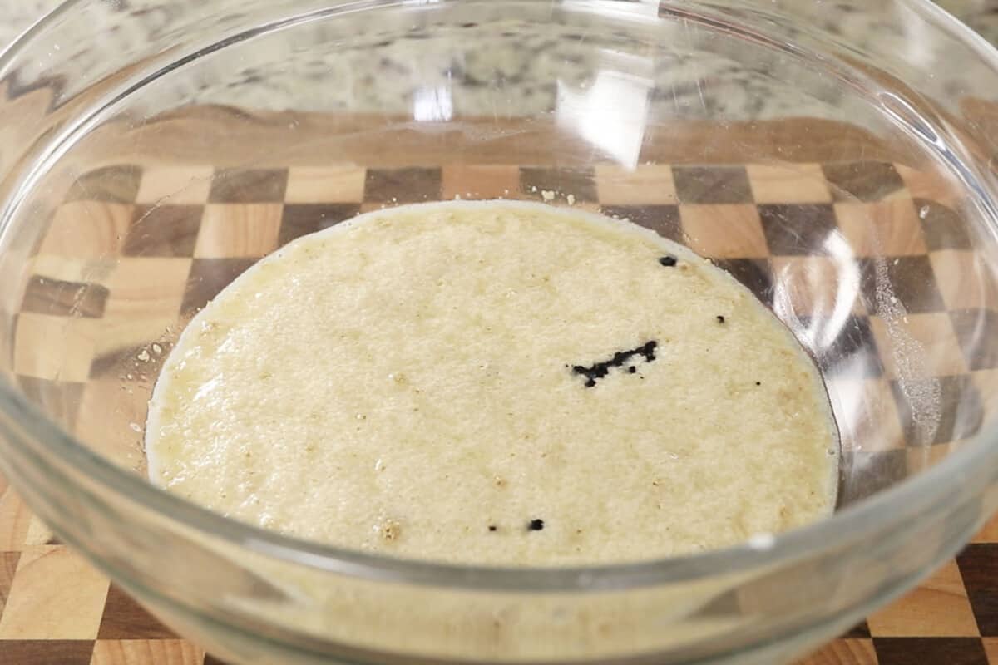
[request] Okay, and how long is the cream colored batter, in centimeters?
[reply] 16.0cm
[request] How far away from the viewer does the cream colored batter sit, in centimeters?
[reply] 39.8cm
